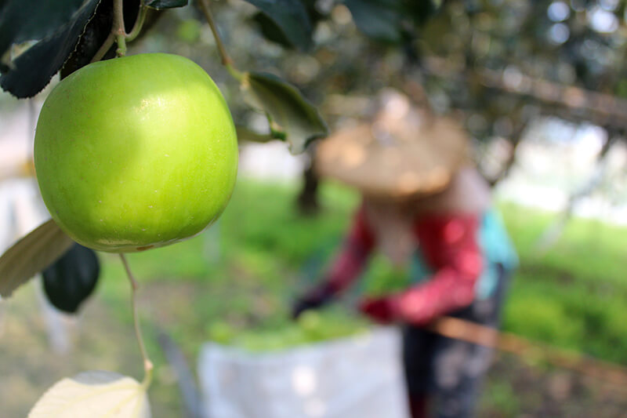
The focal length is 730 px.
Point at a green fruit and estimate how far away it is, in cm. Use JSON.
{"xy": [135, 152], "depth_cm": 23.7}
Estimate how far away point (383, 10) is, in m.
0.343
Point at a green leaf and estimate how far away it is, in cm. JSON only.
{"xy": [94, 398], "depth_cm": 26.0}
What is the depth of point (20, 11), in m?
0.244
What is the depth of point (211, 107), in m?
0.246
